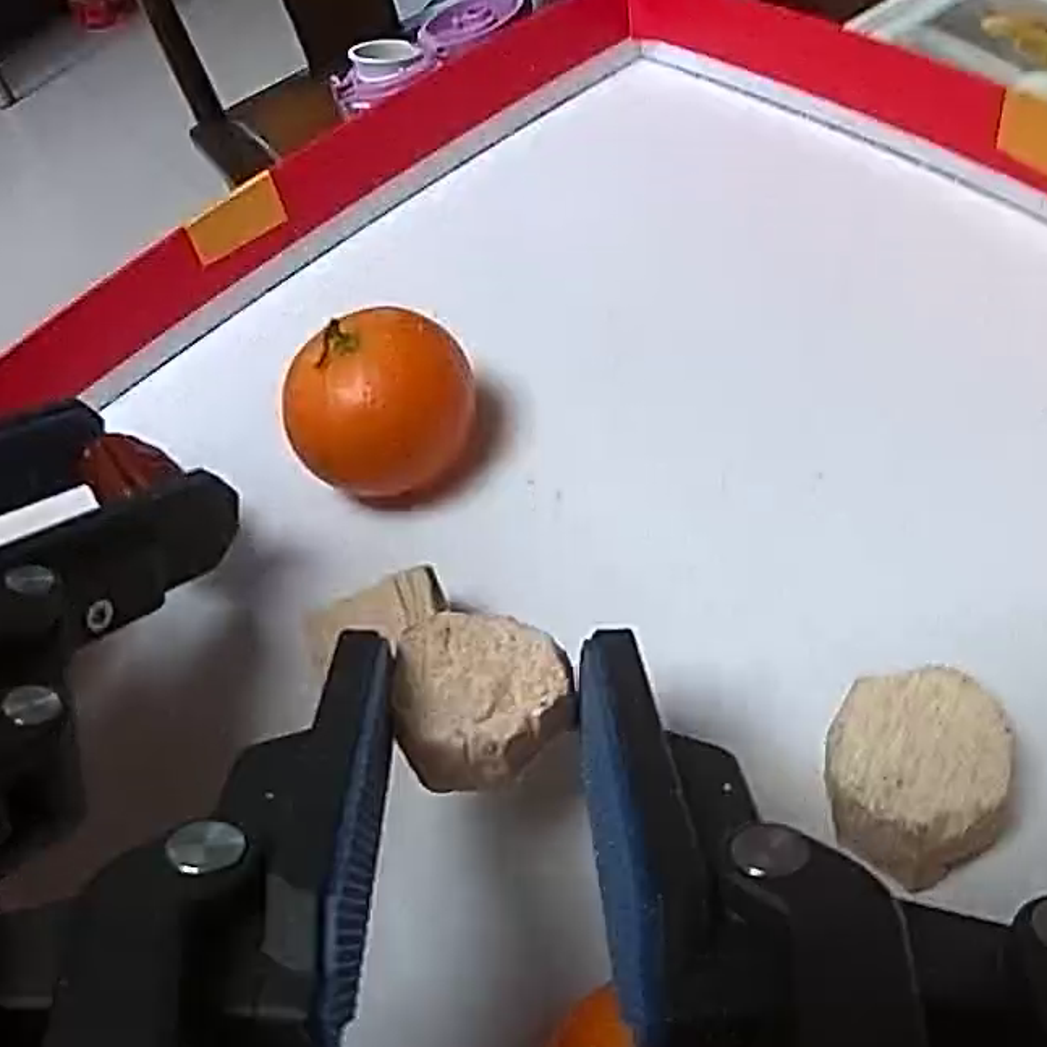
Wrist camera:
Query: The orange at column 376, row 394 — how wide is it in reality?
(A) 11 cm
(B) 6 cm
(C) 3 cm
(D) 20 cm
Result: C
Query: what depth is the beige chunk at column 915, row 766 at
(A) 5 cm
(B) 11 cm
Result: B
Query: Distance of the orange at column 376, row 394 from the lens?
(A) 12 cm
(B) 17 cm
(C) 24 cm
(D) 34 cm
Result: B
